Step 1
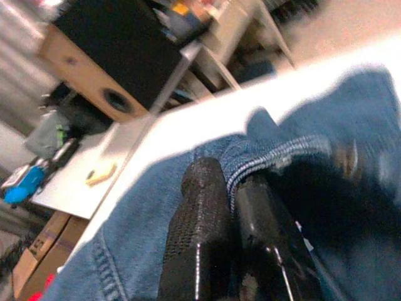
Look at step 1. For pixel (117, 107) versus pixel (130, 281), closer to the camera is pixel (130, 281).
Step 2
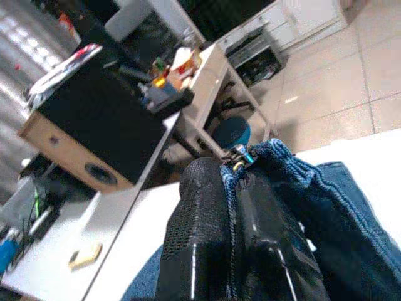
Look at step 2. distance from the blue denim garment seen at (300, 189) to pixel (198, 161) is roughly 35 millimetres
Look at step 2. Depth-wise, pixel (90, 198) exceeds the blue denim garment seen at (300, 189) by 865 millimetres.
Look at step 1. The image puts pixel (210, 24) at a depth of 865 millimetres.
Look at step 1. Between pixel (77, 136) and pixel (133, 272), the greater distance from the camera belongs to pixel (77, 136).
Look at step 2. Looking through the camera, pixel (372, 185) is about 336 millimetres away.
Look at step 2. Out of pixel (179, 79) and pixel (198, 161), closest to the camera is pixel (198, 161).
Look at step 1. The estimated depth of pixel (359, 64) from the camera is 344 millimetres.
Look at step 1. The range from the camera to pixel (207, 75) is 1028 millimetres.
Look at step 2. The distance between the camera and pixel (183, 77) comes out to 1144 millimetres.
